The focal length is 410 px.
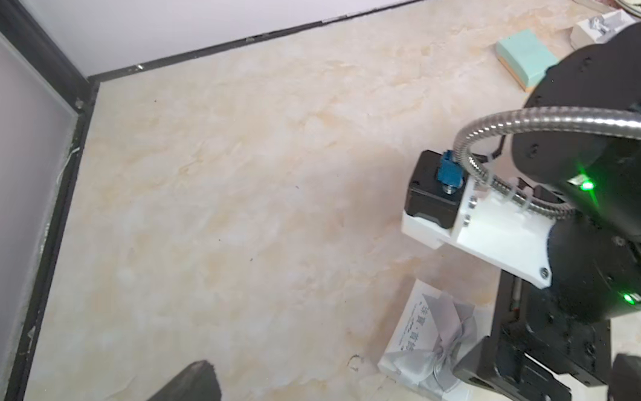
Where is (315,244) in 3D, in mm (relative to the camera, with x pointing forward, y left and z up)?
(445, 1, -41)

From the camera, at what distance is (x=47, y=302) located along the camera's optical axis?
0.50m

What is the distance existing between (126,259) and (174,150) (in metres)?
0.14

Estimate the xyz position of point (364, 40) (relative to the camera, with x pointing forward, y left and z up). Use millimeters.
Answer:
(600, -69, 229)

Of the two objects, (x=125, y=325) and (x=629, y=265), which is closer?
(x=629, y=265)

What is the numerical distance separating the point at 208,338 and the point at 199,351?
0.46 inches

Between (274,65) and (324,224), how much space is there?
277 mm

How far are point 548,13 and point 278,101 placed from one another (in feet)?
1.39

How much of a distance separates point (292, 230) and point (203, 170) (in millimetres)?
151

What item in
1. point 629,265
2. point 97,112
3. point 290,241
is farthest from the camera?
point 97,112

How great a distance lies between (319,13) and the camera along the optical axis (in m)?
0.66

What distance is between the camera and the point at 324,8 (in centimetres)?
65.4

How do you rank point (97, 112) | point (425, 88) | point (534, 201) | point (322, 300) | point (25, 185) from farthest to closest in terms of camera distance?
point (97, 112) > point (25, 185) > point (425, 88) > point (322, 300) > point (534, 201)

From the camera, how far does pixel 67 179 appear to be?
23.78 inches

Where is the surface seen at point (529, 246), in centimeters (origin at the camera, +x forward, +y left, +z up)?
(21.0, -11.6, -2.4)

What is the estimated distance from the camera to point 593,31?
0.45m

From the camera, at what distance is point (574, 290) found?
19.9 cm

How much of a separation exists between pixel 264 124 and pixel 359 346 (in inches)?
11.76

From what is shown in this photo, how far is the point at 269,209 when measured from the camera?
1.587 feet

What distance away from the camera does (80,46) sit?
66.4cm

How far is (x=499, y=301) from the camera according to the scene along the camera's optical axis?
229 mm

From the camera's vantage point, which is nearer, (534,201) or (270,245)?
(534,201)

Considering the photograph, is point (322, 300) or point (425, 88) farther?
point (425, 88)
